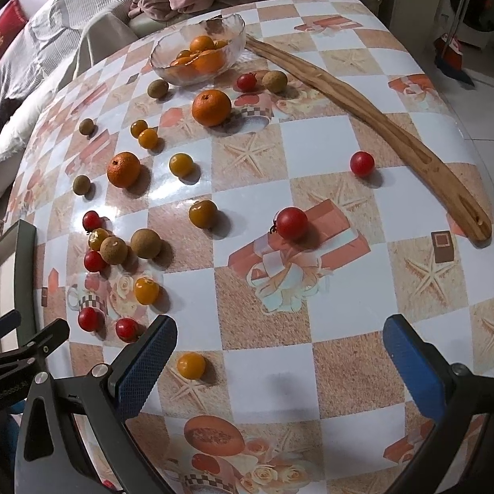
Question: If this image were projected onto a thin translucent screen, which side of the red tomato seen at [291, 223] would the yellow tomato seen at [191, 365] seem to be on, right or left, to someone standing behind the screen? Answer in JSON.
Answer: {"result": "right"}

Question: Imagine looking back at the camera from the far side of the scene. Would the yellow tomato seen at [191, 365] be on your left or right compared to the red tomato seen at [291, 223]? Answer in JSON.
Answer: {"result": "right"}

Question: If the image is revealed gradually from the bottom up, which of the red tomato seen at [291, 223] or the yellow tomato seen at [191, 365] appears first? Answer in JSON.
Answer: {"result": "the yellow tomato"}

